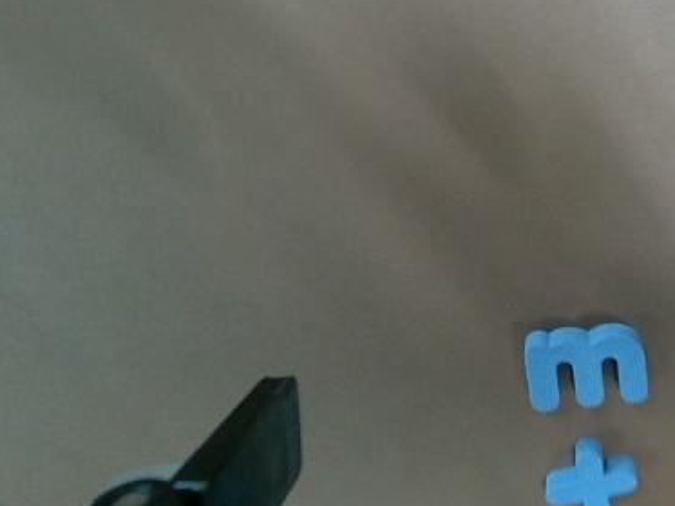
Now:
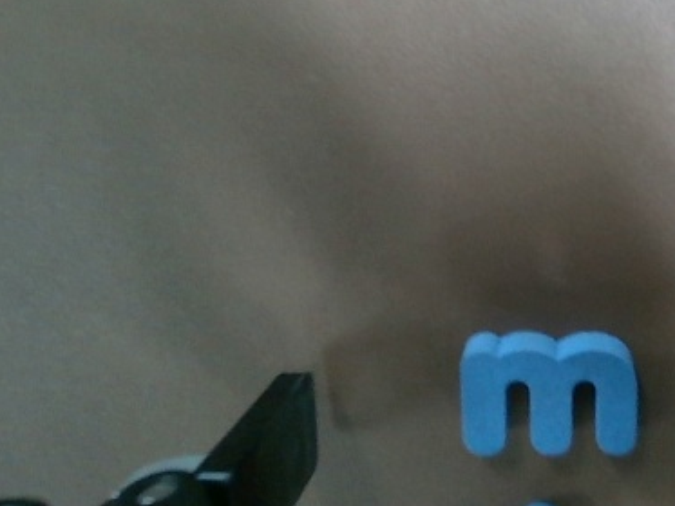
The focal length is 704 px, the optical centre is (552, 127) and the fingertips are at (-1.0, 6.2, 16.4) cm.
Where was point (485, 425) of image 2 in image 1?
[545, 392]
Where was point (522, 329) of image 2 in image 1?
[563, 326]
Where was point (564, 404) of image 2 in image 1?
[596, 374]
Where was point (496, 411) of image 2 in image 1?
[551, 382]
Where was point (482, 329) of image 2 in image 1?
[535, 327]
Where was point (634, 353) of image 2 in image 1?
[642, 334]
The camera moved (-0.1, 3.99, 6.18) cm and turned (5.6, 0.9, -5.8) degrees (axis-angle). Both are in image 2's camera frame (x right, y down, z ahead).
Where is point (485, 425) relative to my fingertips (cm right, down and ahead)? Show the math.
In image 1: (545, 392)
Lens distortion: small
Without the rotation = (545, 392) rotated by (-5.6, -0.9, 5.8) degrees = (502, 471)
Parallax in y = 471 - 425 = 46 px
Pixels from centre = 471 - 127 = 344 px
Depth = (focal length * move down - pixels from centre * move ahead) / parallax = (704 * 3.99 - 344 * 6.18) / 46 = (2808.96 - 2125.92) / 46 = 683.04 / 46 = 14.8 cm
Right of the camera = (x - centre x) * depth / focal length = (485 - 552) * 14.8 / 704 = -1.4 cm
Down from the camera = (y - centre y) * depth / focal length = (425 - 127) * 14.8 / 704 = 6.3 cm
Offset = (right, down, depth) - fingertips = (-1.4, 6.3, 14.8) - (-1.0, 6.2, 16.4) = (-0.4, 0.1, -1.6) cm
Between the fingers? yes
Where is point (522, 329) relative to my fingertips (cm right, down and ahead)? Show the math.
In image 1: (563, 326)
Lens distortion: small
Without the rotation = (563, 326) rotated by (-5.6, -0.9, 5.8) degrees = (528, 402)
Parallax in y = 402 - 329 = 73 px
Pixels from centre = 402 - 127 = 275 px
Depth = (focal length * move down - pixels from centre * move ahead) / parallax = (704 * 3.99 - 275 * 6.18) / 73 = (2808.96 - 1699.5) / 73 = 1109.46 / 73 = 15.2 cm
Right of the camera = (x - centre x) * depth / focal length = (522 - 552) * 15.2 / 704 = -0.6 cm
Down from the camera = (y - centre y) * depth / focal length = (329 - 127) * 15.2 / 704 = 4.4 cm
Offset = (right, down, depth) - fingertips = (-0.6, 4.4, 15.2) - (-1.0, 6.2, 16.4) = (0.4, -1.8, -1.2) cm
Between the fingers? no
